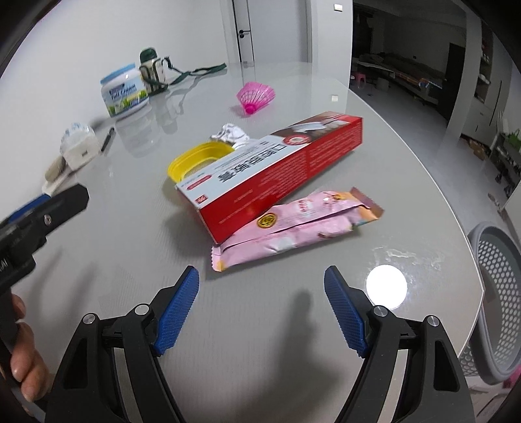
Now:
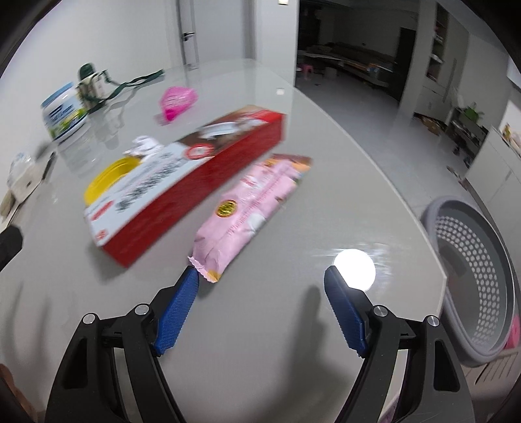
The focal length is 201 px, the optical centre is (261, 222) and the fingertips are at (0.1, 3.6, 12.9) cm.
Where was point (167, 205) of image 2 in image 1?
[271, 181]
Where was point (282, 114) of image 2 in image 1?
[361, 118]
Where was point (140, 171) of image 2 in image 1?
[240, 153]
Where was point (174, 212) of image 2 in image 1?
[276, 190]
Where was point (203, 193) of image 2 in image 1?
[303, 178]
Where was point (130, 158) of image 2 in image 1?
[219, 143]
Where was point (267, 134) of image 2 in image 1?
[350, 134]
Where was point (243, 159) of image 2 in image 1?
[334, 153]
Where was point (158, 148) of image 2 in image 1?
[246, 138]
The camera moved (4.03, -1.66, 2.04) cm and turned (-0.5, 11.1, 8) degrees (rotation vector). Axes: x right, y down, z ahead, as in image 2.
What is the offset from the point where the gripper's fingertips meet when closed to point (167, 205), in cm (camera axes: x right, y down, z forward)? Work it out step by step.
Match in image 1: (271, 181)
Lens distortion: too large to triangulate
Depth ≈ 13.5 cm
Right of the camera ≈ -6.8 cm
Down from the camera ≈ -1.3 cm
From the fingertips = (right, down, depth) - fingertips = (-6.8, -1.3, 13.5) - (0.1, 3.6, 12.9) = (-6.9, -4.9, 0.6) cm
Between the fingers? no
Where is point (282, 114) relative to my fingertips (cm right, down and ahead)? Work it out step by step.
Match in image 1: (361, 118)
Lens distortion: too large to triangulate
Depth ≈ 19.1 cm
Right of the camera ≈ 2.3 cm
Down from the camera ≈ -11.5 cm
From the fingertips = (right, down, depth) - fingertips = (2.3, -11.5, 19.1) - (0.1, 3.6, 12.9) = (2.2, -15.1, 6.2) cm
Between the fingers? no
